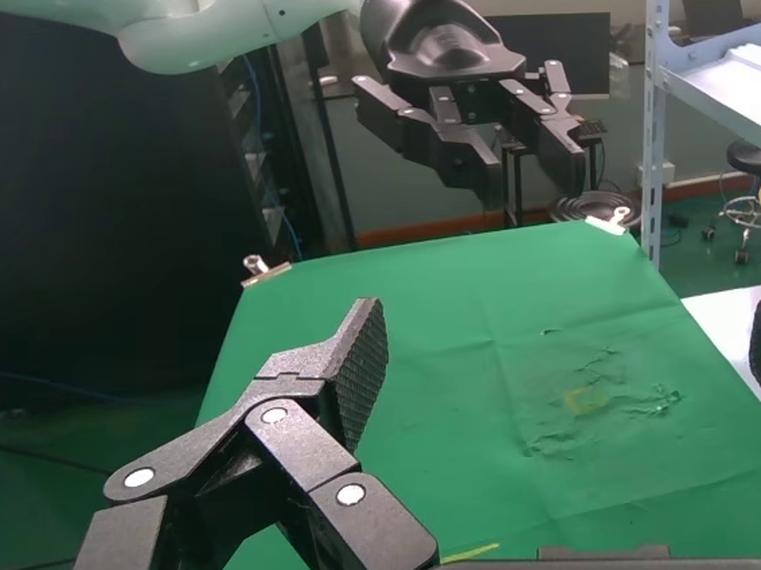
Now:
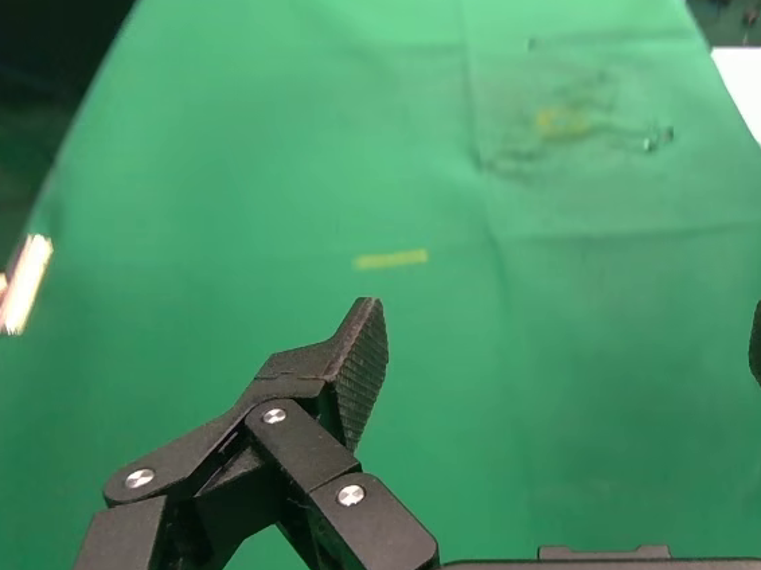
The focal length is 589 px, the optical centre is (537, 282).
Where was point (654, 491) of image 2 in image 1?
out of view
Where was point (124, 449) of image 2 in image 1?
out of view
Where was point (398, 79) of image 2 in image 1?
[444, 382]
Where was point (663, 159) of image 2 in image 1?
[676, 419]
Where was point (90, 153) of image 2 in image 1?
hidden
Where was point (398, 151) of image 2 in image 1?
[456, 449]
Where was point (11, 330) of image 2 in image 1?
out of view
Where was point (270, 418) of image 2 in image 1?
on the gripper
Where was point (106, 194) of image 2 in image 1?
hidden
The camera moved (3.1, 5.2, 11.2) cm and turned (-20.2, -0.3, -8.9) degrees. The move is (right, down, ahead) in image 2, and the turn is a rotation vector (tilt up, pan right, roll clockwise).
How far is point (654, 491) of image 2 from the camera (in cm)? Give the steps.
Same point in image 1: out of view, so can't triangulate
Estimated depth ≈ 33.2 cm
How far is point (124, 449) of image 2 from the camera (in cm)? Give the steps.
Same point in image 1: out of view, so can't triangulate
Estimated depth ≈ 33.4 cm
